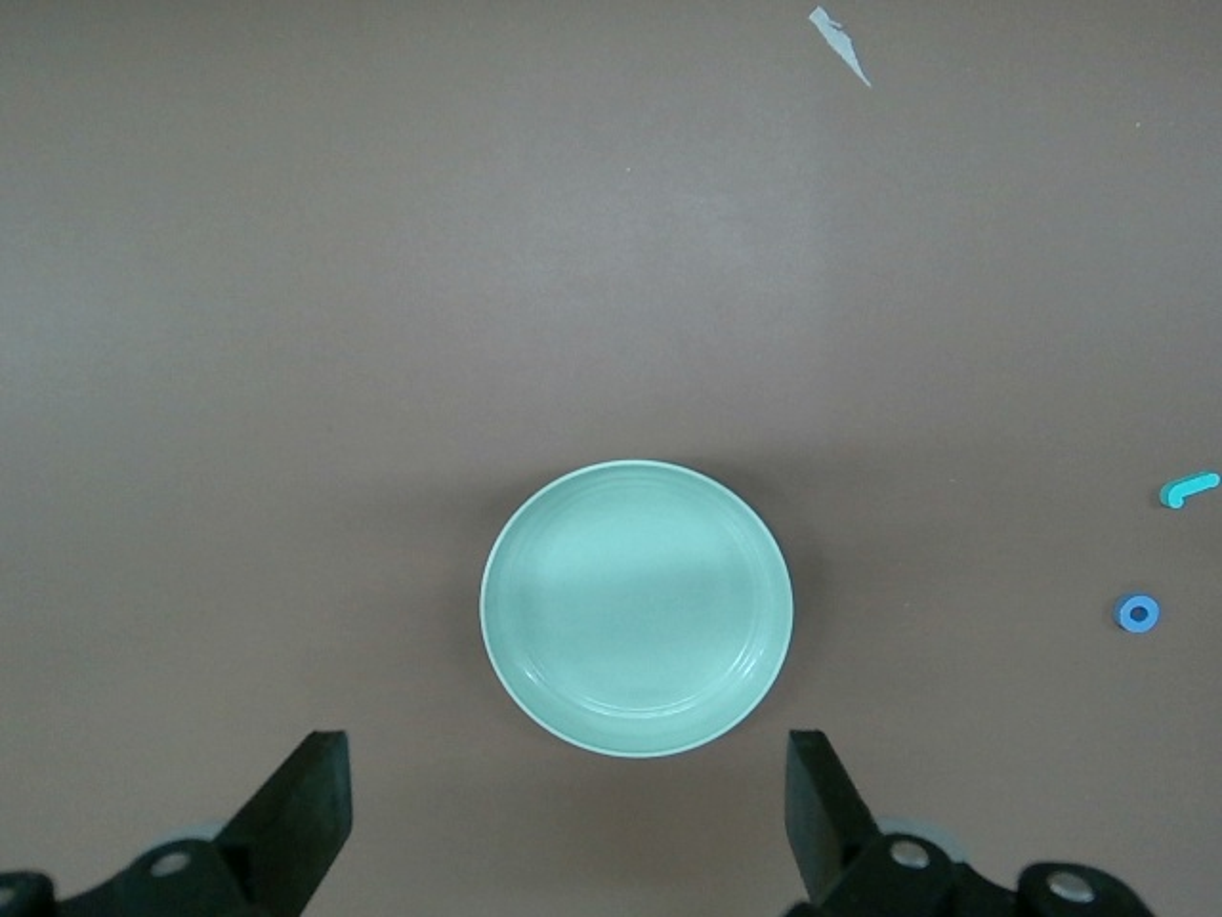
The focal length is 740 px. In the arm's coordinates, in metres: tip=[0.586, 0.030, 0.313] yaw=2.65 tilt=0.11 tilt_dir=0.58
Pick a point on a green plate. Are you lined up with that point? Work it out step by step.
Green plate: at (636, 608)
Where the gripper would land: (627, 474)
Gap right in the picture ≈ 0.004 m
Gap up in the picture ≈ -0.092 m
Picture right, in the arm's axes = (cos(yaw), sin(yaw)) = (cos(2.65), sin(2.65)) = (-0.882, 0.472)
Picture up, in the arm's axes = (-sin(yaw), cos(yaw)) = (-0.472, -0.882)
Move = gap right · picture right + gap up · picture up = 0.004 · (-0.882, 0.472) + (-0.092) · (-0.472, -0.882) = (0.040, 0.083) m
Target = tip + move = (0.586, 0.030) + (0.040, 0.083) = (0.626, 0.113) m
Length of the move = √(0.040² + 0.083²) = 0.092 m
Lined up (within 0.02 m)? 0.092 ≥ 0.02, so no
